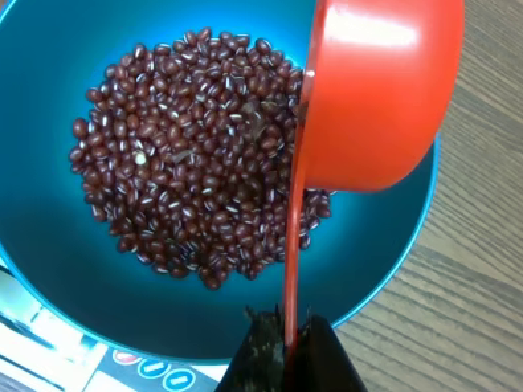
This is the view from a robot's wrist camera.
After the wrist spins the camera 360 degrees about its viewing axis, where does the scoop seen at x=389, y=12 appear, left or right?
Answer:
right
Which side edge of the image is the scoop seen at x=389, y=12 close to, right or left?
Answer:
right
